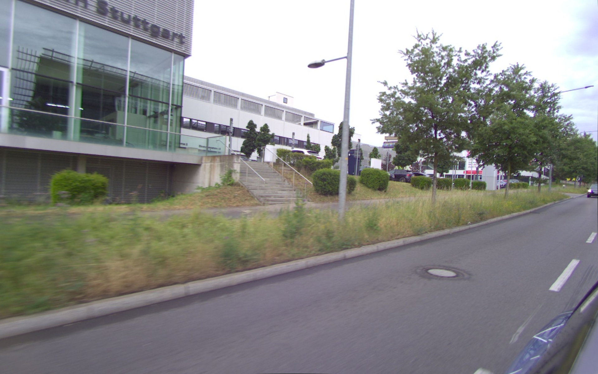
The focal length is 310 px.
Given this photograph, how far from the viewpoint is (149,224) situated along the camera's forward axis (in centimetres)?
597

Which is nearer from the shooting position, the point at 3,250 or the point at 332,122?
the point at 3,250

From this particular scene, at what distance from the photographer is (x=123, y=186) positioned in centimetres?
1783

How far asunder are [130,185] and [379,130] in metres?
14.3

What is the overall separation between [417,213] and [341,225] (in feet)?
13.6

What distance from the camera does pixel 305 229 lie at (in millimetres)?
7042

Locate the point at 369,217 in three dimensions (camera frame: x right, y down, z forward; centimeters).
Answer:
(198, 86, 819)

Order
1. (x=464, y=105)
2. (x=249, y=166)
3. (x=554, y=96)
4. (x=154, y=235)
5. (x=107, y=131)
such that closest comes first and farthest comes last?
(x=154, y=235) < (x=464, y=105) < (x=107, y=131) < (x=249, y=166) < (x=554, y=96)

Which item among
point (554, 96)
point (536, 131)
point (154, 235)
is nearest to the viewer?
point (154, 235)

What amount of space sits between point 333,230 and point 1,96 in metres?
16.8

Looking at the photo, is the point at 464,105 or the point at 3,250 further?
the point at 464,105

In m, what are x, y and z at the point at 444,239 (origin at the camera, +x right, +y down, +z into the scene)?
(4.12, 1.49, 8.51)

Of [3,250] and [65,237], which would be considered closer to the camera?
[3,250]

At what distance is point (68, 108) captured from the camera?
53.2 feet

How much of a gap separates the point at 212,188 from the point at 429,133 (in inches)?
403

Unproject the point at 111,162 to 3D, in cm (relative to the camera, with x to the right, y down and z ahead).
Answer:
(-1031, -115, 1737)

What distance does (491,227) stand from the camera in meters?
11.2

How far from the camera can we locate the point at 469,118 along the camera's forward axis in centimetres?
1164

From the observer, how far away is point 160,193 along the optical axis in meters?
19.3

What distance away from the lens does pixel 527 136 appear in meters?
19.9

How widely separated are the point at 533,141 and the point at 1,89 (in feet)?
95.7

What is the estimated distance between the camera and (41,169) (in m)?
15.3

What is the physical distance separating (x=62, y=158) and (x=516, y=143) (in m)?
28.3
